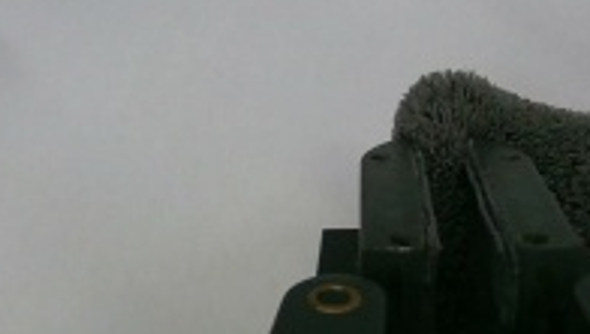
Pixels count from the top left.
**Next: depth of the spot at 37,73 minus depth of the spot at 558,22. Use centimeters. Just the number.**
3.8

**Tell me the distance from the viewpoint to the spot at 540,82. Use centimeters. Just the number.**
16.0

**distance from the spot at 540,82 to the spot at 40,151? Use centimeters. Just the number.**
13.6

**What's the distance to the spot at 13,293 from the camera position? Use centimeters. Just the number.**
17.1

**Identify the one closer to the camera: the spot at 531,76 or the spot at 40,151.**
spot at 531,76

